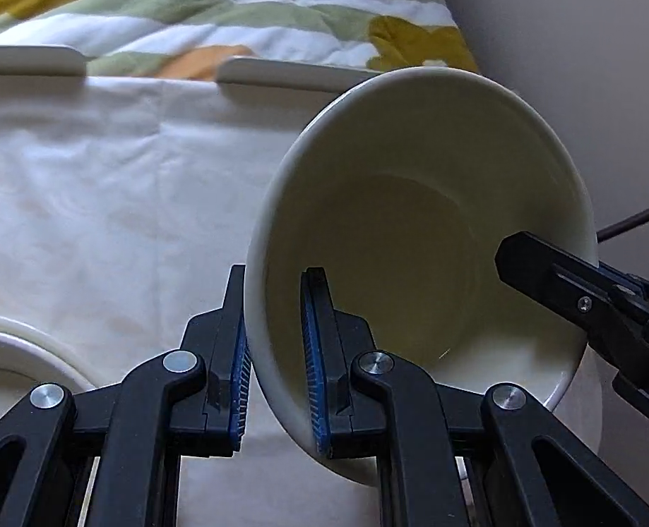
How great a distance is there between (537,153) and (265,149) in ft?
0.735

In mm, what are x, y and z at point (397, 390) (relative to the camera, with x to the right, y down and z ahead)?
(13, 23, 73)

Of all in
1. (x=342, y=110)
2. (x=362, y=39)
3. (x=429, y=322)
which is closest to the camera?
(x=342, y=110)

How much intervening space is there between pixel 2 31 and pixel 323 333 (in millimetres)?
612

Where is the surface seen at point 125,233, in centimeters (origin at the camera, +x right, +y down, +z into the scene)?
(-12.6, -1.5, 25.5)

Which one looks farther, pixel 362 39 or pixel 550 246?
pixel 362 39

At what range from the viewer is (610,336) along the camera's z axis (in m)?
0.092

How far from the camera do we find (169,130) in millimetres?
281

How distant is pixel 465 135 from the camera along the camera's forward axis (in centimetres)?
12.9

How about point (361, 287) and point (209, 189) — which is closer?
point (361, 287)

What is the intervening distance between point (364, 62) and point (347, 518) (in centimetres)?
59.8

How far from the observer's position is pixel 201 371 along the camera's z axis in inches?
3.07

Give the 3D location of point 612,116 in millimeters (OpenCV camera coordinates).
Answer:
(480, -206, 566)

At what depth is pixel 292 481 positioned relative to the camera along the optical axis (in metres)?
0.255

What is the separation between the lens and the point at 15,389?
0.191 m

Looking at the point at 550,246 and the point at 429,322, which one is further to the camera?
the point at 429,322

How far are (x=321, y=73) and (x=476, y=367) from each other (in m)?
0.258

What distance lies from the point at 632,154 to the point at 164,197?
666 mm

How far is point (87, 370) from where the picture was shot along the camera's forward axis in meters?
0.202

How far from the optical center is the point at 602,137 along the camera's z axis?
593mm

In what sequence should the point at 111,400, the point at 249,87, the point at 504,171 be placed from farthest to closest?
1. the point at 249,87
2. the point at 504,171
3. the point at 111,400

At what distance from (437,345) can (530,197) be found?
0.061m

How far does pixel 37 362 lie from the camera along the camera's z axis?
0.183 metres
